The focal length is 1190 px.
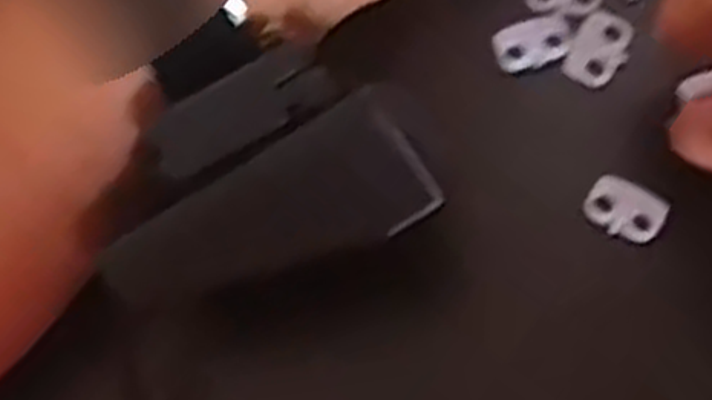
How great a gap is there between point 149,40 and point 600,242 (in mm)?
128

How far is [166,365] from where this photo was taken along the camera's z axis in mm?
291

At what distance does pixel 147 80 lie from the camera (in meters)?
0.245

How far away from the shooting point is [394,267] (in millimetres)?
308

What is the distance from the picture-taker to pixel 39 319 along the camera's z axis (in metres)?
0.274

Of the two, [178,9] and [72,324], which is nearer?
[178,9]

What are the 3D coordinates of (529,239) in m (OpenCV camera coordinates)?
(0.045, 0.010, 0.307)

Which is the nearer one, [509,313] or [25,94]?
[25,94]

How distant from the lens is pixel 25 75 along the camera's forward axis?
0.238 meters

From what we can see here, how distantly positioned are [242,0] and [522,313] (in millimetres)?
113

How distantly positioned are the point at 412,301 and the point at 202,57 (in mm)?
93

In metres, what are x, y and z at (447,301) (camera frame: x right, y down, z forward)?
(0.024, 0.026, 0.308)

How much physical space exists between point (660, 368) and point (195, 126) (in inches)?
5.31

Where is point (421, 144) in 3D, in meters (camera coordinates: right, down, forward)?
(0.017, -0.014, 0.309)

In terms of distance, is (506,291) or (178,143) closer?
(178,143)

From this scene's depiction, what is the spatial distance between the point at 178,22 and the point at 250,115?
0.024 metres

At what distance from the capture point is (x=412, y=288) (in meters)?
0.308

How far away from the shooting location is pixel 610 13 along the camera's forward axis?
0.984 ft

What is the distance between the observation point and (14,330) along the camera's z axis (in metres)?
0.270

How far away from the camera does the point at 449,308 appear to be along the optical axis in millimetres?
307

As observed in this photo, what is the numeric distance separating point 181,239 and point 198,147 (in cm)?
2.1
